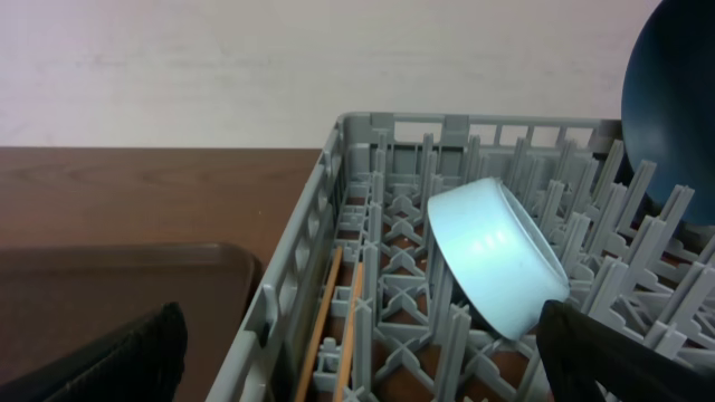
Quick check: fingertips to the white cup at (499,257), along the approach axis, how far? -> Close to 11.6 cm.
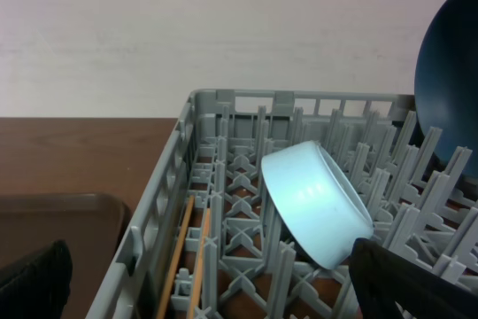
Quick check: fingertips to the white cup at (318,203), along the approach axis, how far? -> Close to 11.7 cm.
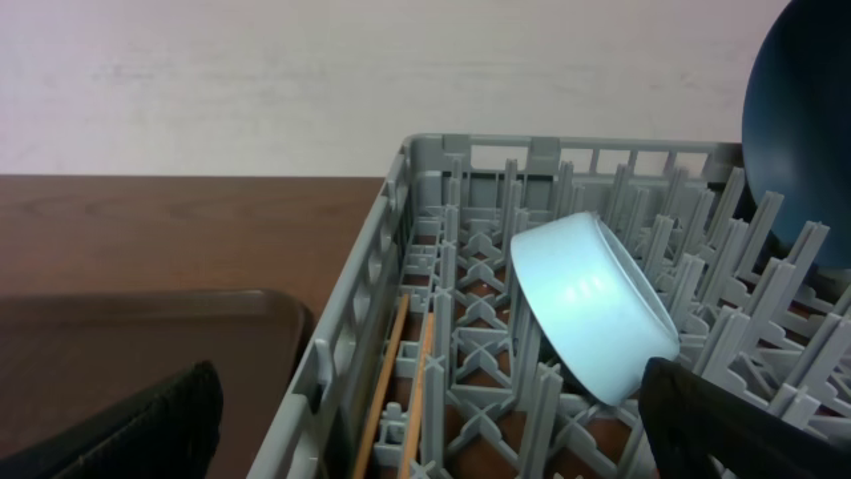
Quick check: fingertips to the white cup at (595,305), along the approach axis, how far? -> Close to 11.7 cm.
